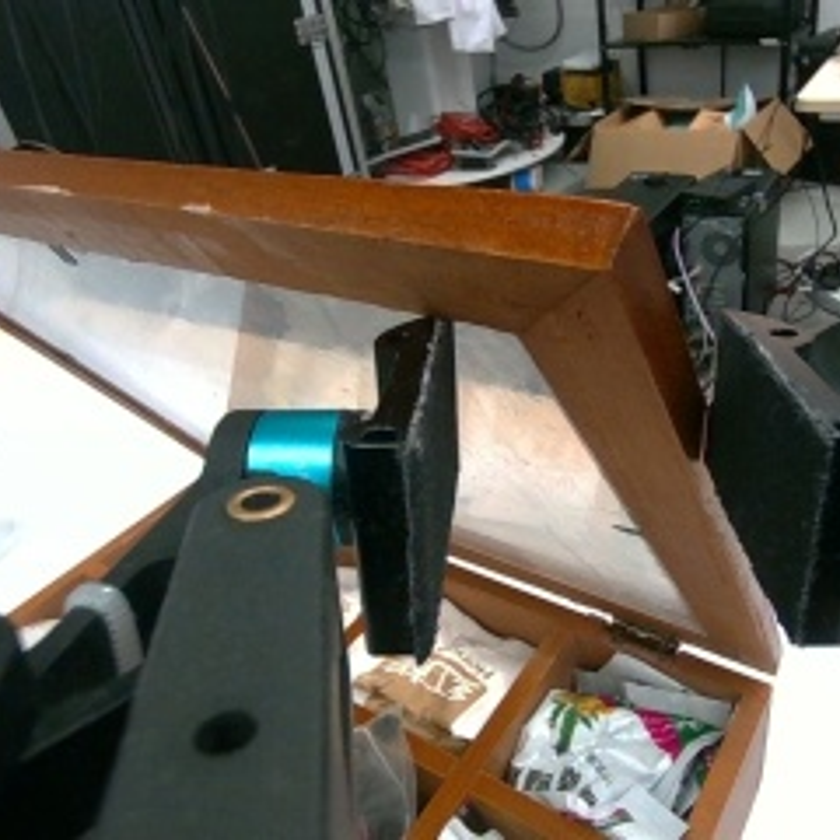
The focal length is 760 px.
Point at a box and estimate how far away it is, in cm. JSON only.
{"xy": [666, 134], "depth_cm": 232.4}
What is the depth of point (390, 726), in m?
0.22
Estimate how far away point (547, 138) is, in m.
3.02
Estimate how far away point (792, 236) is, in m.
2.23
